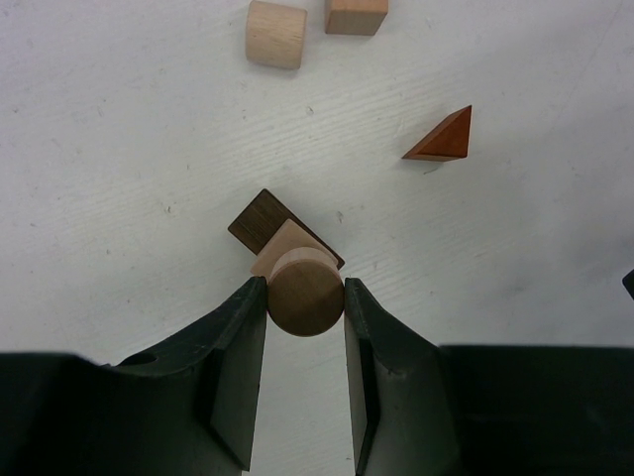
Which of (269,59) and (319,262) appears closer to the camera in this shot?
(319,262)

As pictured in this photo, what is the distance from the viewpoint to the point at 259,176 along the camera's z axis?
0.230 m

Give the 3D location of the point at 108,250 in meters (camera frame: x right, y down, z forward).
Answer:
(-0.127, 0.005, 0.226)

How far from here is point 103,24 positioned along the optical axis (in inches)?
8.34

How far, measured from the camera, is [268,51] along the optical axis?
20.3 centimetres

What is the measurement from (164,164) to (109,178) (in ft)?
0.108

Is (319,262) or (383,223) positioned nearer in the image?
(319,262)

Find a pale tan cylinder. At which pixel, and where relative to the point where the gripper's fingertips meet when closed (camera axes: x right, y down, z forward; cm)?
[275,35], offset (-1.6, -13.0, 4.9)

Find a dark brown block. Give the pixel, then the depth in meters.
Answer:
[258,216], 0.206 meters

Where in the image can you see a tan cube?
(355, 14)

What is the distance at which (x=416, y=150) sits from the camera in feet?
0.728

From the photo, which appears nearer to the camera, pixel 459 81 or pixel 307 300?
pixel 307 300

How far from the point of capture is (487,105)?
241 mm

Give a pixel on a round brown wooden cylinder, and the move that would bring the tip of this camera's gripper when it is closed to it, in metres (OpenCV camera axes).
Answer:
[305,297], offset (0.002, -0.004, -0.006)

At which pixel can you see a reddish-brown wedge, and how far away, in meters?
[443, 139], 0.212 meters

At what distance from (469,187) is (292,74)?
0.130 meters

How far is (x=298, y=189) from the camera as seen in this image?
234 millimetres

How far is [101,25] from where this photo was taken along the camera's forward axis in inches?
8.34

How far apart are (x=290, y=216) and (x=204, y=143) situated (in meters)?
0.070

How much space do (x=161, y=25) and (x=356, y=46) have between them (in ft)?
0.364

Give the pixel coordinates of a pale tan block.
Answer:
(280,245)

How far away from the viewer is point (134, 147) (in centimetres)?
22.1

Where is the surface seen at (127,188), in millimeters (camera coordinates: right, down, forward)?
(-114, -30, 223)
